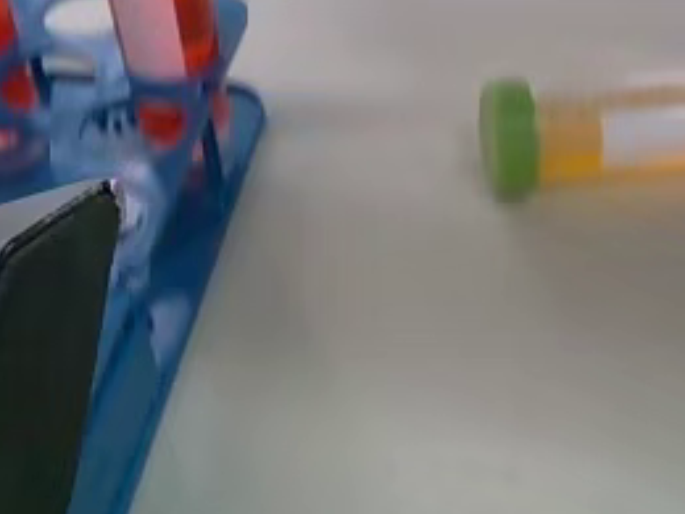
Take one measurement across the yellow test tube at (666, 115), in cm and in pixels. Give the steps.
Real span ~ 2.9 cm
Opposite edges: (665, 78), (668, 173)
Span in the image = sqrt((668 - 665)**2 + (173 - 78)**2) = 95 px
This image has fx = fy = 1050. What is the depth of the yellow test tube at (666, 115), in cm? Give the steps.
Depth = focal length * real span / span in the image = 1050 * 2.9 / 95 = 32.1 cm
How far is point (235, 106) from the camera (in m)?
0.348
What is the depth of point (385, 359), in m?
0.282
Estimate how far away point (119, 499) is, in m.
0.244
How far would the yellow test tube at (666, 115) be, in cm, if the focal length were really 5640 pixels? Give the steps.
Depth = focal length * real span / span in the image = 5640 * 2.9 / 95 = 172.2 cm
